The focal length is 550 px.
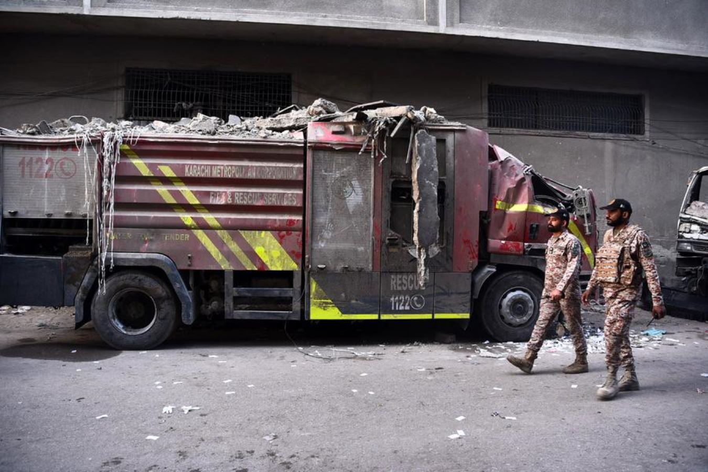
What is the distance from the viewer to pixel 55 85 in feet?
32.1

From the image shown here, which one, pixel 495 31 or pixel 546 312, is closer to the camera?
pixel 546 312

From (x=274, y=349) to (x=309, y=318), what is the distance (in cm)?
61

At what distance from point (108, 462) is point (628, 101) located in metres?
11.5

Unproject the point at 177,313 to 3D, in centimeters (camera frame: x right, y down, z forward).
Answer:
(-204, 89, 636)

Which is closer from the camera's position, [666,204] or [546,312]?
[546,312]

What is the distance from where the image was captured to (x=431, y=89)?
10492mm

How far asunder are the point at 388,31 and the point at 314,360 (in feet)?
19.6

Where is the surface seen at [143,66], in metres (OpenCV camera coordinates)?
(-3.76, -3.02, 9.85)

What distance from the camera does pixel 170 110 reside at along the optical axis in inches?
394

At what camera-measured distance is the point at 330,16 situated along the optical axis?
9219 millimetres

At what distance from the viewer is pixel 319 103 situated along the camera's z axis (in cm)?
684

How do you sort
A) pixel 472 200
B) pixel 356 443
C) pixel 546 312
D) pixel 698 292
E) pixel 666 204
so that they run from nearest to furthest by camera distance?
1. pixel 356 443
2. pixel 546 312
3. pixel 472 200
4. pixel 698 292
5. pixel 666 204

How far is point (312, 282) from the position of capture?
632 cm

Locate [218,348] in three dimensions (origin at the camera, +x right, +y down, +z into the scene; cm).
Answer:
(-160, 133, 652)

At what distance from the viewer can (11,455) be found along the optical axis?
3.41 metres

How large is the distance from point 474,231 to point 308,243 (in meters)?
1.98

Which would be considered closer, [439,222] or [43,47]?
[439,222]

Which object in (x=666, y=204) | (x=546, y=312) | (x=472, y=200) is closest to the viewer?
(x=546, y=312)

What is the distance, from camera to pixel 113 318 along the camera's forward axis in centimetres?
625

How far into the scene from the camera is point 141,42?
9.87 meters

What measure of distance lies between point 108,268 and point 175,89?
15.9 ft

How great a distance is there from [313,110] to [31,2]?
545cm
